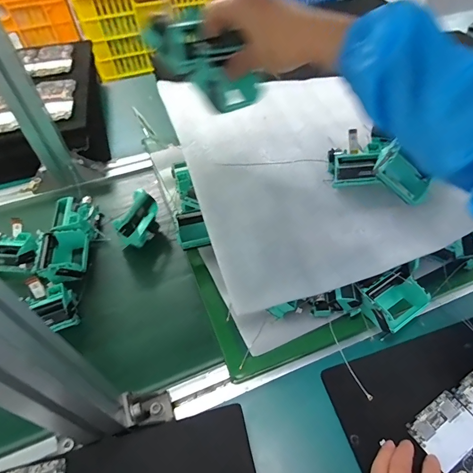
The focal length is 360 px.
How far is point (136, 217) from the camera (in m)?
0.517
